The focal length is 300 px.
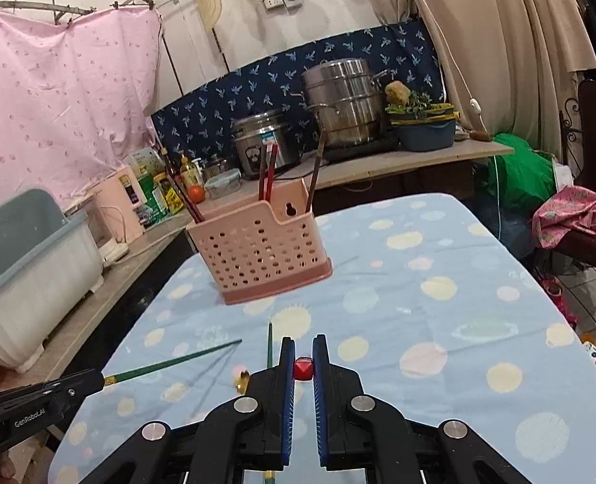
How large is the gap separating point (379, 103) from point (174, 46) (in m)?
1.17

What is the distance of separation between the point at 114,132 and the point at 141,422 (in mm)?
1288

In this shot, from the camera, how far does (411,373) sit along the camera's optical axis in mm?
248

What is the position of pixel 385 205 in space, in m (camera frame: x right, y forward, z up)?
(0.194, 0.643, 0.085)

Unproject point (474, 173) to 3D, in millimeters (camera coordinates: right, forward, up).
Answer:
(645, 940, 269)

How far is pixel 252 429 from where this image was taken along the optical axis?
0.214ft

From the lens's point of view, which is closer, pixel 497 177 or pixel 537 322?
pixel 537 322

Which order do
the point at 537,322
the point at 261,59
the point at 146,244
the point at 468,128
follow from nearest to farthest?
1. the point at 537,322
2. the point at 146,244
3. the point at 468,128
4. the point at 261,59

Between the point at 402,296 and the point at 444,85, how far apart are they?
3.825ft

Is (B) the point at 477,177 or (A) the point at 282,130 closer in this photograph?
(B) the point at 477,177

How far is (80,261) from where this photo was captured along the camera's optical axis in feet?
1.77

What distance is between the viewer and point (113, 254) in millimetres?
742

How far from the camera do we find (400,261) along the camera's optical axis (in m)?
0.42

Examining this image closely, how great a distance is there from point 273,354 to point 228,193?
88.9cm

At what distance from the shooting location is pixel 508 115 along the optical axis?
1054 millimetres

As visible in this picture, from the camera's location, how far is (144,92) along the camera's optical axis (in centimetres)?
125.2

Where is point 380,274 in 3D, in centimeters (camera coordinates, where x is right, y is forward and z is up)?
(11.6, 41.0, -4.5)

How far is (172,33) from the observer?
1.24 metres

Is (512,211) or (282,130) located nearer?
(512,211)

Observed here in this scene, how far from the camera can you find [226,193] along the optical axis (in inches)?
44.43

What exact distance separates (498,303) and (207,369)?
0.37 metres

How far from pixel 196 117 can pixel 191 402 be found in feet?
4.63

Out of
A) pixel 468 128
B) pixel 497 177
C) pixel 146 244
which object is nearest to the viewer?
pixel 146 244
